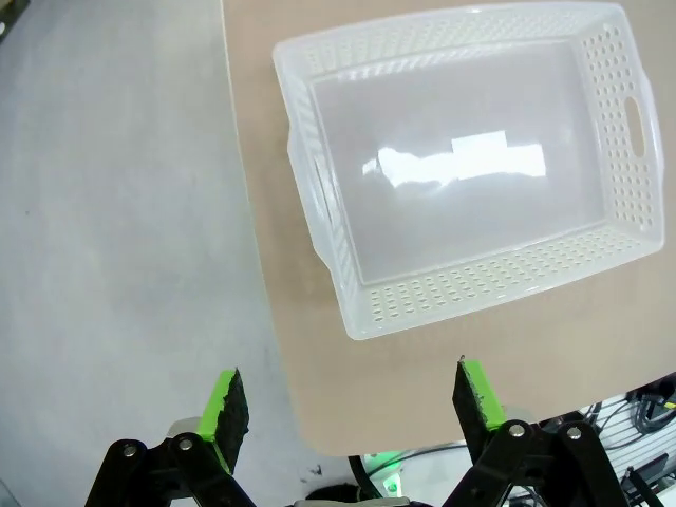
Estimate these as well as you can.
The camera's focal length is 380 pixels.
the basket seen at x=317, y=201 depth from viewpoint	25.3 centimeters
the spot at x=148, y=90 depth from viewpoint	107.6 centimeters
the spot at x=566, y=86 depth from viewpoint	28.6 centimeters
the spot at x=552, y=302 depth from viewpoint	33.6 centimeters
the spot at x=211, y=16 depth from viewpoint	101.6 centimeters
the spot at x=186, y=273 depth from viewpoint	123.1 centimeters
